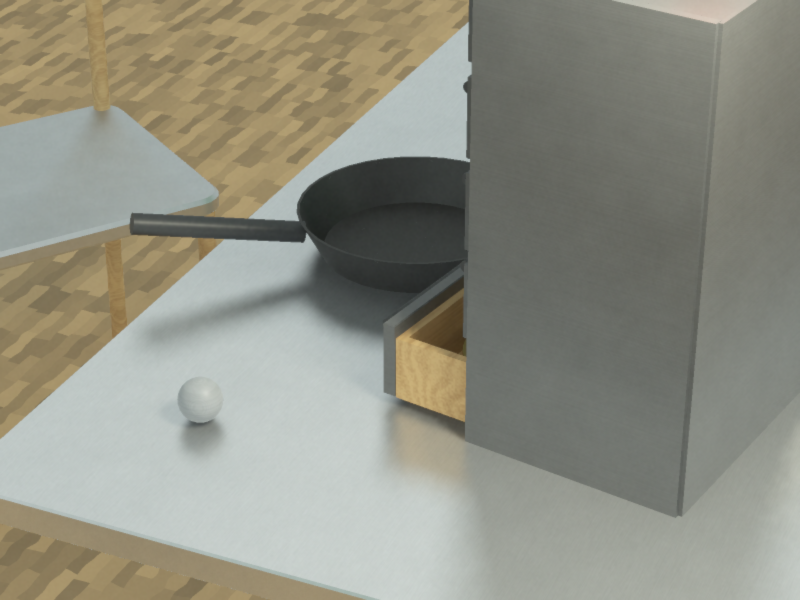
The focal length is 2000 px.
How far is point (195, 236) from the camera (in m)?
1.944
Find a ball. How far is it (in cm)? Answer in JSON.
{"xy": [200, 399], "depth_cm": 171.6}
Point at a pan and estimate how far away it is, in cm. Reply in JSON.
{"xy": [360, 222], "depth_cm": 206.5}
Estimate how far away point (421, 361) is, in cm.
172.6
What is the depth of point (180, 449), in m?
1.704
